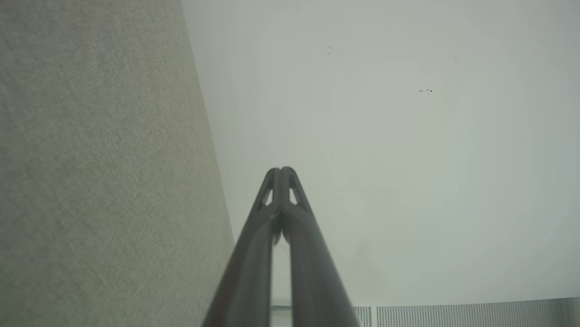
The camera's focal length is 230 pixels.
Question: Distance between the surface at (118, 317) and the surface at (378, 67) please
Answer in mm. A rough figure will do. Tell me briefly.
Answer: Close to 634 millimeters.

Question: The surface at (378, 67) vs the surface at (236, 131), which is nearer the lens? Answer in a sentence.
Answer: Pretty sure it's the surface at (378, 67).

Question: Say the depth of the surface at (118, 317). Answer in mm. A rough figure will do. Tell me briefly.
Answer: 184 millimeters, roughly.

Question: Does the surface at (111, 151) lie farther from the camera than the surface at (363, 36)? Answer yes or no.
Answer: no

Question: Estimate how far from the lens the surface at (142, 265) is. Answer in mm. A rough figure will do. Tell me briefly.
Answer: 213 millimeters or so.

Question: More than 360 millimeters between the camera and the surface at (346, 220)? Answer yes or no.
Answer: yes

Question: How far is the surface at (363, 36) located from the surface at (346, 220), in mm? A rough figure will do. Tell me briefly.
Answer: Roughly 613 millimeters in a straight line.

